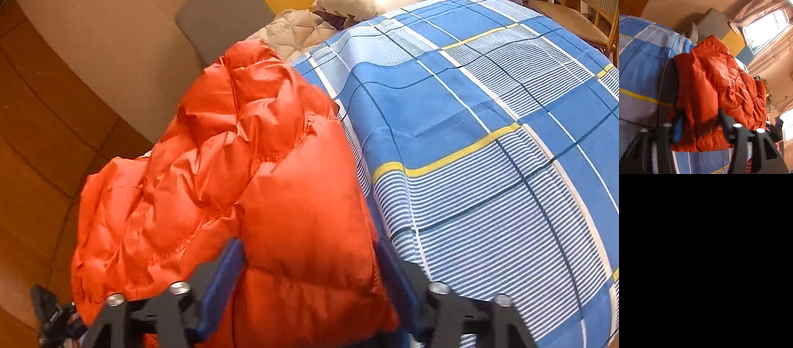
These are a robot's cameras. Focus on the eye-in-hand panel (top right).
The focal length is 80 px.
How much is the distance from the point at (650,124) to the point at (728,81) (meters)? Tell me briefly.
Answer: The point at (728,81) lies at a distance from the point at (650,124) of about 0.139 m.
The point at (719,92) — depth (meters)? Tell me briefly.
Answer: Seen from the camera, the point at (719,92) lies at a depth of 0.116 m.
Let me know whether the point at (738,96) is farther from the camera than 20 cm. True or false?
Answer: False.
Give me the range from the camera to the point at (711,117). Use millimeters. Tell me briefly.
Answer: The camera is separated from the point at (711,117) by 97 mm.
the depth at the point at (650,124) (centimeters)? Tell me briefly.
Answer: The z-distance from the camera to the point at (650,124) is 9.7 cm.
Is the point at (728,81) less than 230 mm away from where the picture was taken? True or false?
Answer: True.
